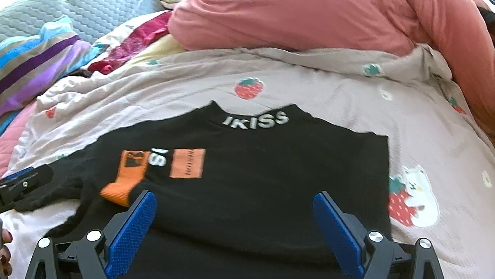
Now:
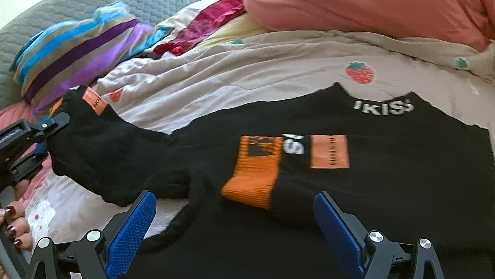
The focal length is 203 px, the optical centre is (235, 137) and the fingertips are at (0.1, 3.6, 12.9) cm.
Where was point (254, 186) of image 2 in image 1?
[120, 191]
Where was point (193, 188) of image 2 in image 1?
[83, 191]
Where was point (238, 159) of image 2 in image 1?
[119, 169]
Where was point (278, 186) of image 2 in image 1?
[135, 192]
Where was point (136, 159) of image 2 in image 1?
[55, 168]
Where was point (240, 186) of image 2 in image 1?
[112, 190]
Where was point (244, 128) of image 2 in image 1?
[130, 143]
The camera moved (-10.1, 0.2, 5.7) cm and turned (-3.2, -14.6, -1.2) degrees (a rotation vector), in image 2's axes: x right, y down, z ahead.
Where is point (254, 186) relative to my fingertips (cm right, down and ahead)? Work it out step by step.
Match in image 1: (120, 191)
Lens distortion: too large to triangulate
Depth by eye ≈ 18.9 cm
Right of the camera = (x - centre x) × depth / focal length = (254 - 235) × 18.9 / 203 = 1.8 cm
Down from the camera = (y - centre y) × depth / focal length = (186 - 137) × 18.9 / 203 = 4.6 cm
Offset = (right, down, depth) - fingertips = (1.8, 4.6, 18.9) - (0.1, 3.6, 12.9) = (1.7, 1.0, 6.0) cm
Between the fingers? no
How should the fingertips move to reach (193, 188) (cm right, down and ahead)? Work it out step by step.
Match in image 1: (83, 191)
Lens distortion: too large to triangulate
Depth by eye ≈ 20.3 cm
Right of the camera ≈ -4.4 cm
Down from the camera ≈ 5.2 cm
Offset = (right, down, depth) - fingertips = (-4.4, 5.2, 20.3) - (0.1, 3.6, 12.9) = (-4.5, 1.6, 7.4) cm
Between the fingers? no
